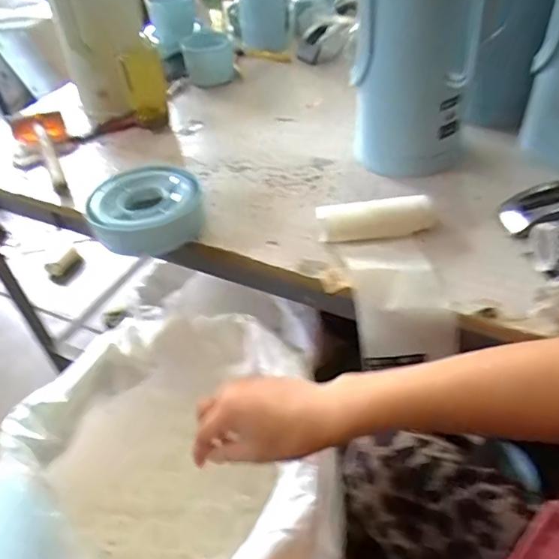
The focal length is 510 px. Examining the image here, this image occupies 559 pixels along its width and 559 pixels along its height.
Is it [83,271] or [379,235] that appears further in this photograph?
[83,271]

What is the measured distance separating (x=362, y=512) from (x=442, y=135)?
49.6cm

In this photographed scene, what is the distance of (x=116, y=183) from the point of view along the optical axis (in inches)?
27.57

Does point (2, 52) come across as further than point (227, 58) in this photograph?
Yes

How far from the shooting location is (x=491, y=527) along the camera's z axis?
42.1cm

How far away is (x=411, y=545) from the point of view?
1.456 ft

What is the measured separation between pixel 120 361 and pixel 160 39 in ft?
2.727

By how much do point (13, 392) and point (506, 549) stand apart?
126.3 cm

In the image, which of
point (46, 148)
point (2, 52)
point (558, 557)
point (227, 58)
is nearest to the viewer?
point (558, 557)

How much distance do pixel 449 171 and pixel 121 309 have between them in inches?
37.72

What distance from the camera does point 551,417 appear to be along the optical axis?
34.9cm

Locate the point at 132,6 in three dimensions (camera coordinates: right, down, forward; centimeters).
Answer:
(-26.3, -48.9, 90.8)

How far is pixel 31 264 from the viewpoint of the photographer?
5.278 ft

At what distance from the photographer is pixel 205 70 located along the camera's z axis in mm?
1031

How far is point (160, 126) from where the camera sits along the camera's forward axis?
916 mm

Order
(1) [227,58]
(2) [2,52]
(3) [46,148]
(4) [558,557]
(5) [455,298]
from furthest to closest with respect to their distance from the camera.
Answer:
(2) [2,52] > (1) [227,58] > (3) [46,148] > (5) [455,298] > (4) [558,557]

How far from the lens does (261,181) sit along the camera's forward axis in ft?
2.507

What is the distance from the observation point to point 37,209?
0.779 meters

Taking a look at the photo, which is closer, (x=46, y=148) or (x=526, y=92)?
(x=526, y=92)

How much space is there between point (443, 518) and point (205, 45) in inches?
36.24

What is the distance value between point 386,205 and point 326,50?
1.921ft

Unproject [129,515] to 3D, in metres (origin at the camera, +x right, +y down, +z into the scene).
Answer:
(-0.169, 0.265, 0.571)

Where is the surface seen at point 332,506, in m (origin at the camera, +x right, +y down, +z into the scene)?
(0.055, 0.237, 0.534)
